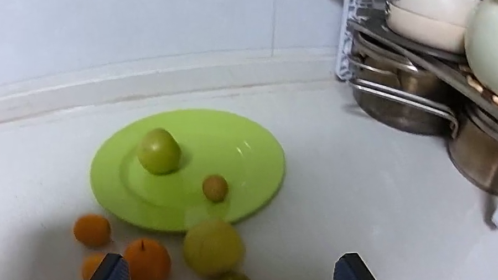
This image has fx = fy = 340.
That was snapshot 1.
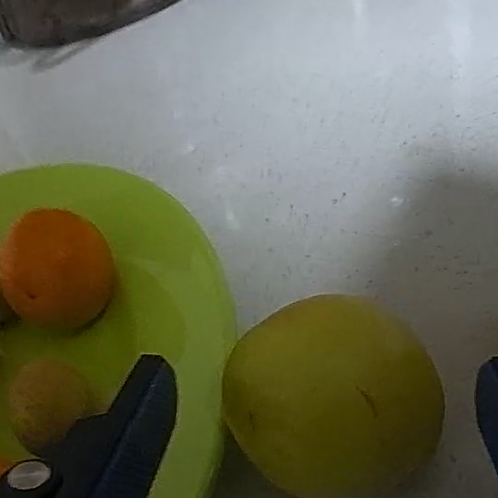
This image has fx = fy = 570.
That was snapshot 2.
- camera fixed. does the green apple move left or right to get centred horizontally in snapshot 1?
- Right
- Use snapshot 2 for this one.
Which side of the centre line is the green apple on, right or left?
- Right
